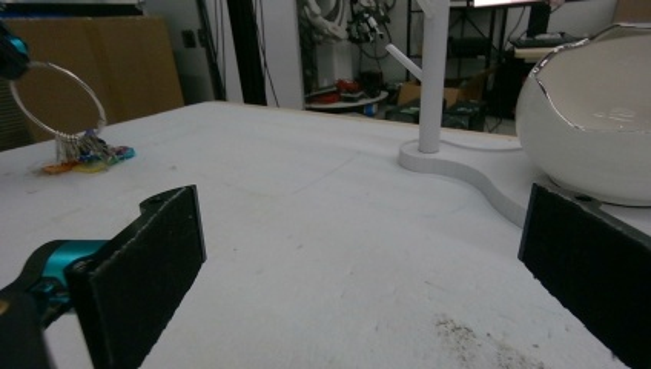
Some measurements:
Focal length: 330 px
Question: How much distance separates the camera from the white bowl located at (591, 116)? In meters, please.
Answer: ~0.260 m

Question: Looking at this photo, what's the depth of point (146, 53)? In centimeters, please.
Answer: ~176.9 cm

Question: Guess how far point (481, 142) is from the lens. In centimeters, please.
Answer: ~36.9 cm

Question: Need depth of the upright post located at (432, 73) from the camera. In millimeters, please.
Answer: ~296 mm

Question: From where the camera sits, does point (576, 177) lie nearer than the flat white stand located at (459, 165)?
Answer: yes

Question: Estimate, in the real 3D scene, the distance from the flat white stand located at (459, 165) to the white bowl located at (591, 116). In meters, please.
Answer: ~0.104 m

